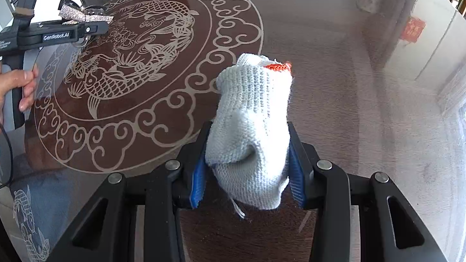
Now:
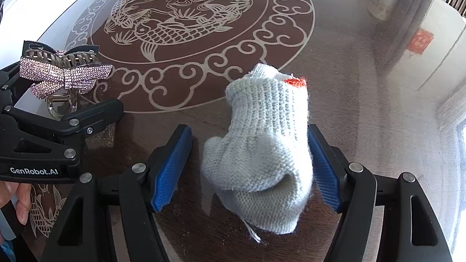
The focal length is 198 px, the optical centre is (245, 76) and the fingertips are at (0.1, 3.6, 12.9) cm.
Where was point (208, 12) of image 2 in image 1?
[147, 56]
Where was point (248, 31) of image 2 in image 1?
[179, 78]
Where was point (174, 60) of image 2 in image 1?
[111, 117]
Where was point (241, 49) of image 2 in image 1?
[170, 102]
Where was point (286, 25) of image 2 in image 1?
[223, 64]
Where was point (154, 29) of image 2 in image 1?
[99, 80]
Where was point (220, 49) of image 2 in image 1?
[150, 103]
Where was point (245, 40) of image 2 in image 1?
[175, 90]
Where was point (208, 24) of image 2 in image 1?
[144, 72]
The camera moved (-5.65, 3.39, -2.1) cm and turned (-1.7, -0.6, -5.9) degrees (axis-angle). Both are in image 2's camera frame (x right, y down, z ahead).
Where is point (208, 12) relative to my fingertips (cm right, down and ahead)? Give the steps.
In image 1: (147, 56)
Lens distortion: too large to triangulate
Estimated depth ≈ 20.8 cm
Right of the camera ≈ -4.0 cm
Down from the camera ≈ -7.0 cm
Offset = (right, down, depth) - fingertips = (-4.0, -7.0, 20.8) - (0.1, 3.6, 12.9) = (-4.1, -10.6, 7.9) cm
If I closed now, would that point be between the fingertips? no
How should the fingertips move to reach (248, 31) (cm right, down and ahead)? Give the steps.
In image 1: (179, 78)
Lens distortion: small
With the camera's turn undone = (179, 78) rotated by (1.7, 0.6, 5.9) degrees = (182, 65)
Shift in x = 182 - 248 = -66 px
Pixels from centre = 182 - 245 = -63 px
Depth = (focal length · move right - pixels from centre · move ahead) / shift = (198 · (-5.65) - (-63) · (-2.1)) / (-66) = (-1118.7 - 132.3) / (-66) = -1251 / (-66) = 19.0 cm
Right of the camera = (x - centre x) · depth / focal length = (248 - 245) · 19.0 / 198 = 0.3 cm
Down from the camera = (y - centre y) · depth / focal length = (31 - 76) · 19.0 / 198 = -4.3 cm
Offset = (right, down, depth) - fingertips = (0.3, -4.3, 19.0) - (0.1, 3.6, 12.9) = (0.2, -7.9, 6.1) cm
If I closed now, would that point be between the fingertips? no
